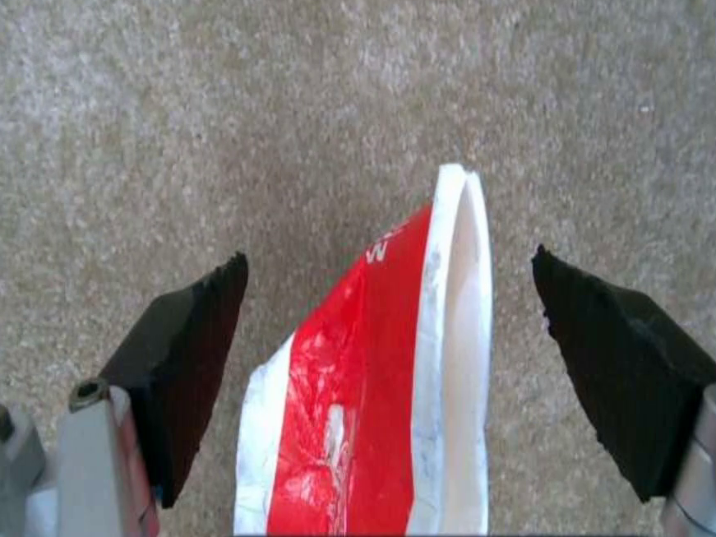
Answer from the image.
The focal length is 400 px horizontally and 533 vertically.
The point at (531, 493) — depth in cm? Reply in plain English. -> Relative to the camera, the point at (531, 493) sits at a depth of 18cm.
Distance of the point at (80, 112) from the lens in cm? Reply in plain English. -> The point at (80, 112) is at a depth of 17cm.
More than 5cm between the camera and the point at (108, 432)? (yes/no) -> yes
